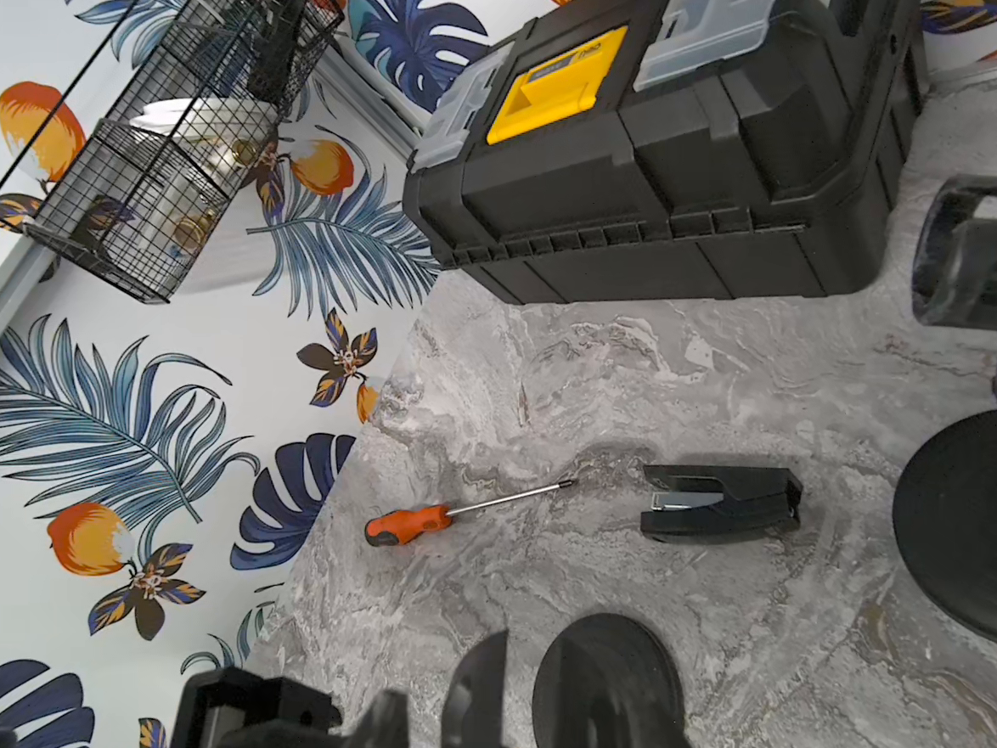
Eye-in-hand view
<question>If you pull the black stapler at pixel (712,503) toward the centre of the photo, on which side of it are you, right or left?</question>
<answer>left</answer>
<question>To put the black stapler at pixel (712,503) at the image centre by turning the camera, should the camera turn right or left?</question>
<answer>right</answer>
